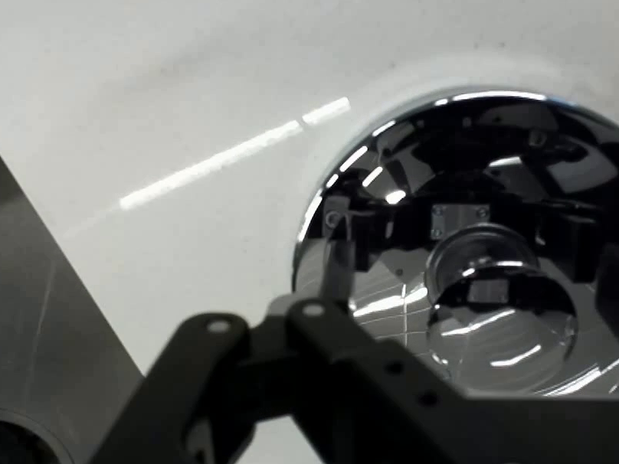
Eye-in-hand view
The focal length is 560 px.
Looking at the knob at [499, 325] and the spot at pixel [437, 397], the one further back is the knob at [499, 325].
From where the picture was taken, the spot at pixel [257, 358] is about 11.5 cm away.
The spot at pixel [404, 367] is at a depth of 9.4 cm.
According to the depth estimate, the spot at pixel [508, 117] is 16.1 cm from the camera.
